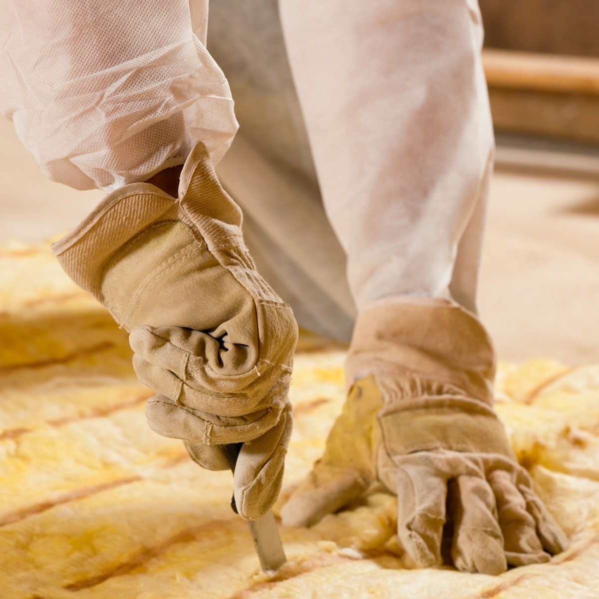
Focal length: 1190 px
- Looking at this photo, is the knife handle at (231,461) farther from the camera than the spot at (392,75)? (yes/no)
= No
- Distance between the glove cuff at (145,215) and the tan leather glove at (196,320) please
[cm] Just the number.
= 7.2
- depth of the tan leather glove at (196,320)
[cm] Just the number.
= 73.2
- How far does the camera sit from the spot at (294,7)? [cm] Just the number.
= 105.4
